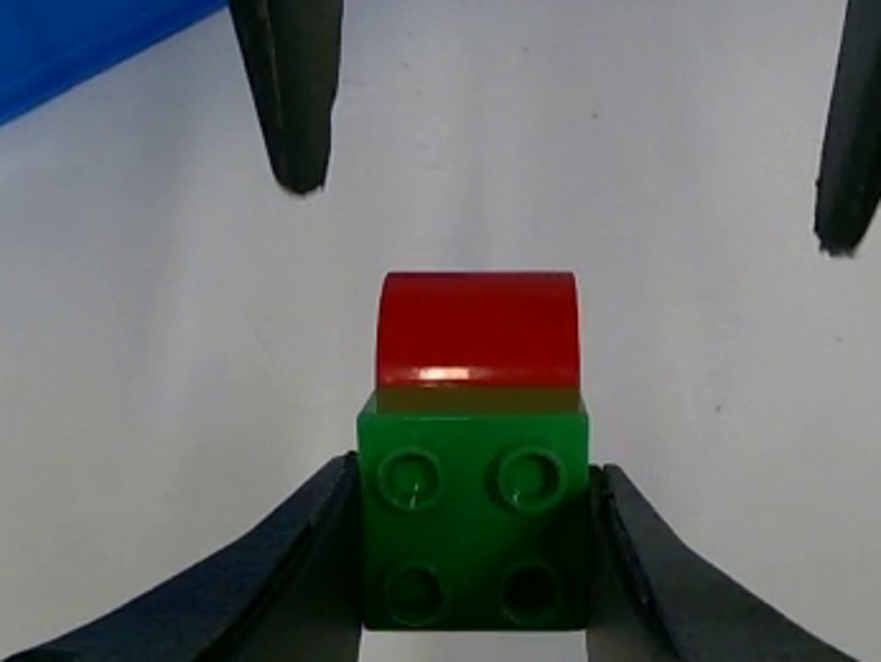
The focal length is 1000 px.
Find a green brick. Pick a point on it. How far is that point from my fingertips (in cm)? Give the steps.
Where the fingertips would meet: pixel (476, 484), depth: about 14.9 cm
Green brick: pixel (472, 472), depth: about 13.2 cm
Forward = object depth - fingertip depth = 13.2 - 14.9 = -1.7 cm
Right of the fingertips: about 0.0 cm
Down from the fingertips: about -0.4 cm
Total distance = sqrt(forward^2 + right^2 + down^2) = sqrt((-1.7)^2 + 0.0^2 + (-0.4)^2) = 1.7 cm
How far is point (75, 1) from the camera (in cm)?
45.1
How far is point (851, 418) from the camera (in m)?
0.439
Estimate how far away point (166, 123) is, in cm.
48.3
